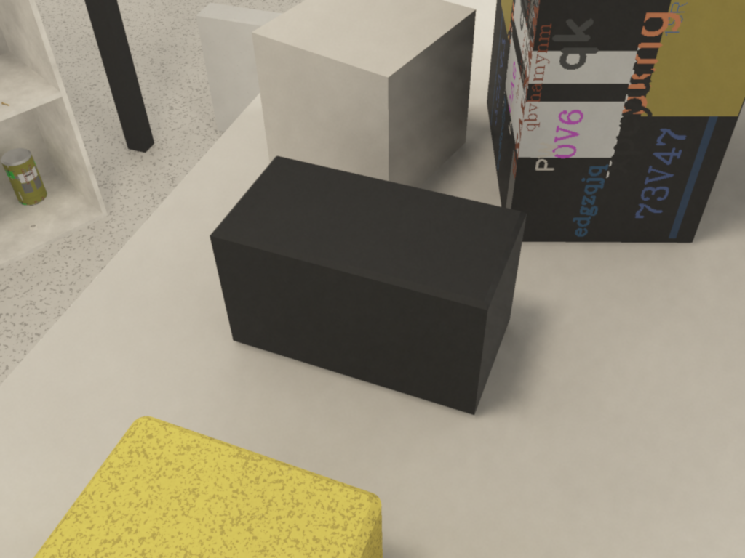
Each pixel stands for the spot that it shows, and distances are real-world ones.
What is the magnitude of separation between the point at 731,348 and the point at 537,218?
0.255 ft

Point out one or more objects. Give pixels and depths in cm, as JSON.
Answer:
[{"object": "cube", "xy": [367, 85], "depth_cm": 26.2}]

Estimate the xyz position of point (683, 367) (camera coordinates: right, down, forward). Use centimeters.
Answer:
(9.8, 2.8, 24.1)

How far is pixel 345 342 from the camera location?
0.228 metres

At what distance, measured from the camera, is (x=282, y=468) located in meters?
0.173

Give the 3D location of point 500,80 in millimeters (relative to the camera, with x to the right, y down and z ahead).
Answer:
(51, -79, 303)

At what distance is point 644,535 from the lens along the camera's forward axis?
201mm

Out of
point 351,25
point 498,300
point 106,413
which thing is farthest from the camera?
point 351,25

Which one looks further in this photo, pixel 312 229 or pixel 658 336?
pixel 658 336

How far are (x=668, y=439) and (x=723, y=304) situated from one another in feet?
0.209

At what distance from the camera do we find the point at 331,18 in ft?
0.940

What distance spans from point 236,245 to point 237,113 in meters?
1.804

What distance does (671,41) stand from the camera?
226 mm

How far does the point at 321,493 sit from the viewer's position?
0.552ft

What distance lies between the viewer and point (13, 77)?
5.189 ft

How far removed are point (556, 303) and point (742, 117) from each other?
15.3 cm

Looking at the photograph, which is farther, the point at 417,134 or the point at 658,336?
the point at 417,134

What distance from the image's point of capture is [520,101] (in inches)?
9.96
